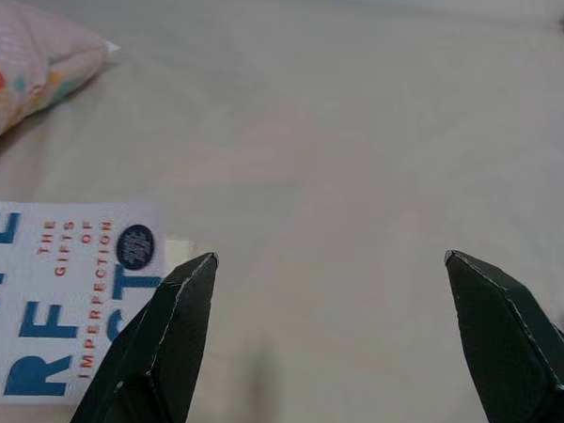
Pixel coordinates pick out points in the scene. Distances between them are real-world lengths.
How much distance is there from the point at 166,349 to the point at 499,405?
0.228 feet

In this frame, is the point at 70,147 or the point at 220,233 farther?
the point at 70,147

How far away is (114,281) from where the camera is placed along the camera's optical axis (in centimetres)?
27.5

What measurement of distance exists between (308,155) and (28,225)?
297mm

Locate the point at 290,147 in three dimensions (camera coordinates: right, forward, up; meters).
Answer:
(0.012, 0.469, 0.080)

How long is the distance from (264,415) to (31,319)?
17.8cm

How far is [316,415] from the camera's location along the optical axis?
0.863 ft

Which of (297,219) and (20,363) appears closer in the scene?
(20,363)

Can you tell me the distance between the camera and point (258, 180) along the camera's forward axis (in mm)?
423

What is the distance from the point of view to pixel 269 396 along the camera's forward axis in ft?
0.88

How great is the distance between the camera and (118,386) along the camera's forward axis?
63 mm

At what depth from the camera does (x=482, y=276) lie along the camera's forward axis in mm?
89

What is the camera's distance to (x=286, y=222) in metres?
0.39

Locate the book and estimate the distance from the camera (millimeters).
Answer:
(59, 293), 272 millimeters

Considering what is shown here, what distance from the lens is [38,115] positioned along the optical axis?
470 millimetres

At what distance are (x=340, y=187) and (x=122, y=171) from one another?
0.798 feet

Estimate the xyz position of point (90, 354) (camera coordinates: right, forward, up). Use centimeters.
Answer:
(-13.3, 26.1, -10.0)
